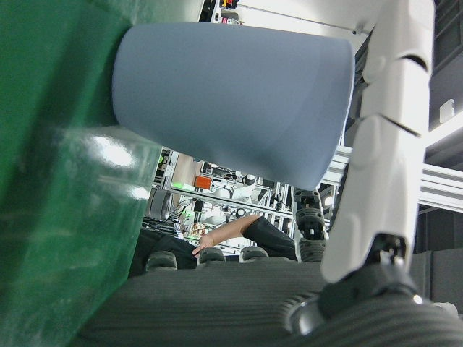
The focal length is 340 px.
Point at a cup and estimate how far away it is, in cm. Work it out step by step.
Position in the image: (231, 100)
Endpoints: (112, 82), (346, 117)
Size in pixels = √((346 − 112)² + (117 − 82)²) = 237 px
Physical size ≈ 10.5 cm
Distance from the camera = focal length × physical size / size in pixels = 340 × 10.5 / 237 = 15.1 cm
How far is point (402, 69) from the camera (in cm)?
10.5
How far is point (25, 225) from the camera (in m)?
0.112
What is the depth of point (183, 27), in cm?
15.5
